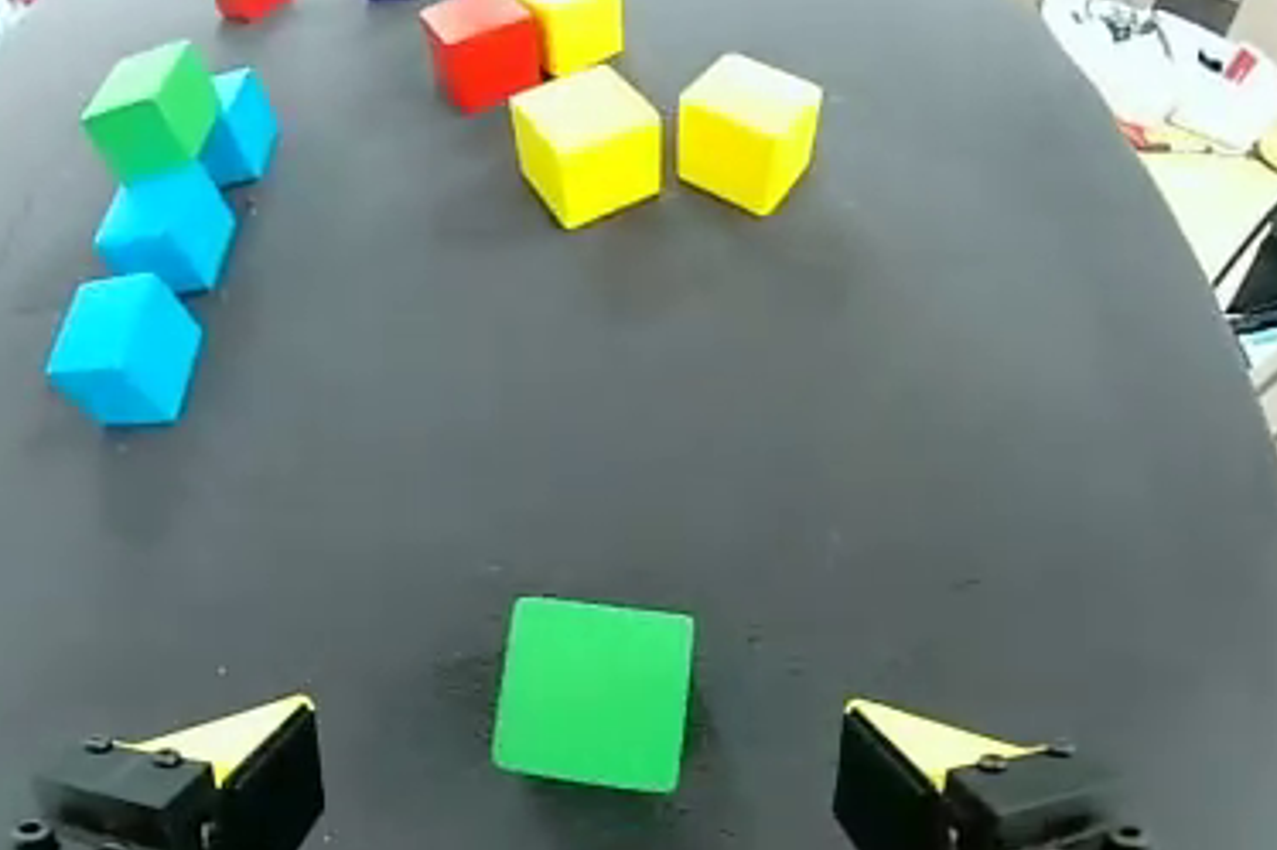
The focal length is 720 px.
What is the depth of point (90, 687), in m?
0.146
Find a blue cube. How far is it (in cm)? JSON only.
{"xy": [128, 339], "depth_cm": 15.7}
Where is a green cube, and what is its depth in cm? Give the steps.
Pixel: (592, 691)
Edges: (504, 682), (687, 706)
Apparent size = √((687 - 504)² + (706 - 682)²) = 185 px
Actual size ≈ 3.1 cm
Distance from the camera = focal length · actual size / apparent size = 720 · 3.1 / 185 = 12.1 cm
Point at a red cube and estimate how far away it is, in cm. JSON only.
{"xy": [486, 39], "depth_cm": 20.2}
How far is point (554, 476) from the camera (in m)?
0.164
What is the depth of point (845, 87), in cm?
22.1
